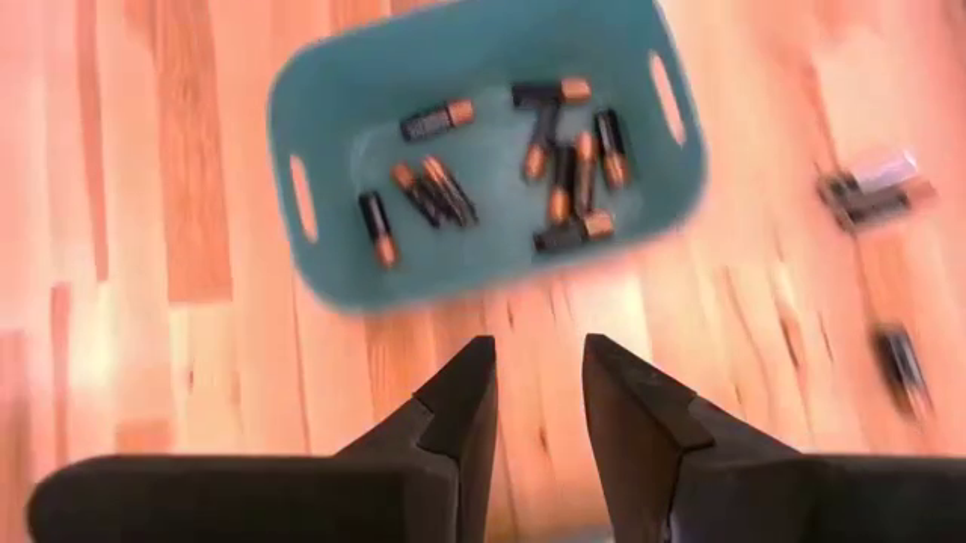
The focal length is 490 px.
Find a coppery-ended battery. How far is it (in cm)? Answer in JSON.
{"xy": [444, 118], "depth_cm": 31.0}
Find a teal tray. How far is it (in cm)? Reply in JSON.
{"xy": [450, 52], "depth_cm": 28.0}
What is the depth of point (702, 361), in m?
0.29
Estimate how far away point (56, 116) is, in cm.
35.6
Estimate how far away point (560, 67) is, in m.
0.30
